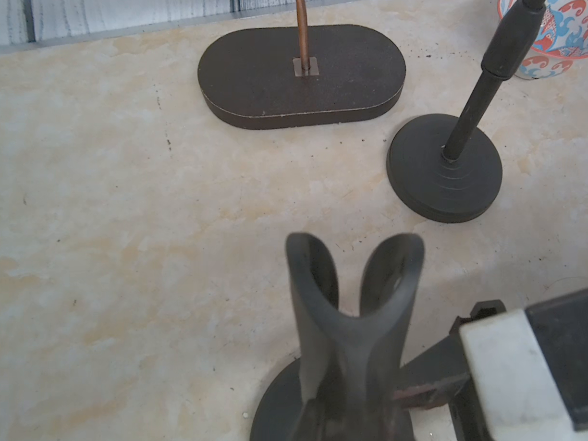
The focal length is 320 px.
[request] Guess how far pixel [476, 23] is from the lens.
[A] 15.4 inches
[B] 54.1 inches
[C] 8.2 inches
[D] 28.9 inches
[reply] [A]
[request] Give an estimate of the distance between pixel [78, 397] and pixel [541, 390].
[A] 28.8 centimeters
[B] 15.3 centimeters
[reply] [A]
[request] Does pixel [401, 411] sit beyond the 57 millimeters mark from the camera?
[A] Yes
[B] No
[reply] [A]
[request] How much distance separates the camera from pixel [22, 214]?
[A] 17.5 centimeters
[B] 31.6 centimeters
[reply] [B]
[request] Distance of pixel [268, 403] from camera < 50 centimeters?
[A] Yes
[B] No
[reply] [A]
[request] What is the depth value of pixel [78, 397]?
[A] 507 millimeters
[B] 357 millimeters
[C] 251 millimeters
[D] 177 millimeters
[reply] [C]
